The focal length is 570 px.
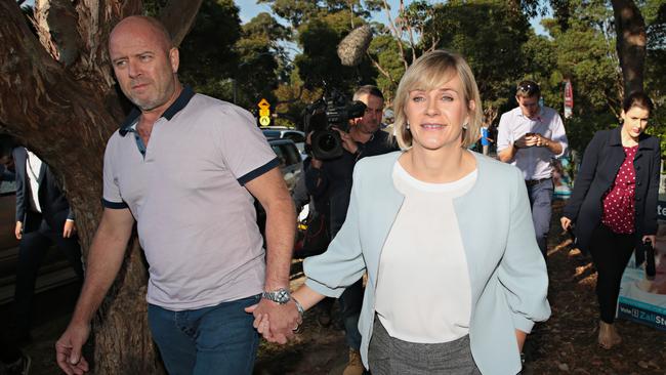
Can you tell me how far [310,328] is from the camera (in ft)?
18.4

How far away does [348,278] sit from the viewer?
226 cm

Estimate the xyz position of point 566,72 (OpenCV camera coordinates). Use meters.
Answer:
(17.58, -8.69, 43.22)

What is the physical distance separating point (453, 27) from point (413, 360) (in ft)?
105

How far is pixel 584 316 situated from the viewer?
5512 millimetres

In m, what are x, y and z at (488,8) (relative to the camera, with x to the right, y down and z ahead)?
(8.56, -9.86, 31.59)

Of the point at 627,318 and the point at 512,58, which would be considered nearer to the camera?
the point at 627,318

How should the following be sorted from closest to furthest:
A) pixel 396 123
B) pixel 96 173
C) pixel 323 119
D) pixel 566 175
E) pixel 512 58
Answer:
pixel 396 123, pixel 96 173, pixel 323 119, pixel 566 175, pixel 512 58

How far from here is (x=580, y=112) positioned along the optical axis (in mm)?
41625

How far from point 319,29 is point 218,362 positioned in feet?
168

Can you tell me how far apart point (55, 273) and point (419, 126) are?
5.57 meters

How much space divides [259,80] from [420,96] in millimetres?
49432

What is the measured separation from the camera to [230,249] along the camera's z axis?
7.78ft

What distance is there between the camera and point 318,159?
4.34m

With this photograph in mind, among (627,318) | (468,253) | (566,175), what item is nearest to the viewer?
(468,253)

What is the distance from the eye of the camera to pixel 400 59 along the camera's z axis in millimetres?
42000

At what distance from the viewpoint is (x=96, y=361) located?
3680 millimetres

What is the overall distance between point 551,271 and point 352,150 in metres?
4.03

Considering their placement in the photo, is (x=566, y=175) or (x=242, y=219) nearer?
(x=242, y=219)

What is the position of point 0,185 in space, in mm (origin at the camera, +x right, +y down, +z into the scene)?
(-3545, -16, 6109)

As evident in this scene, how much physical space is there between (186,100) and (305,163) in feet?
7.44

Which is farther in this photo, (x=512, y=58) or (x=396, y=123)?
(x=512, y=58)

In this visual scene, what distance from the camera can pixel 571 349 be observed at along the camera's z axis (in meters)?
4.79
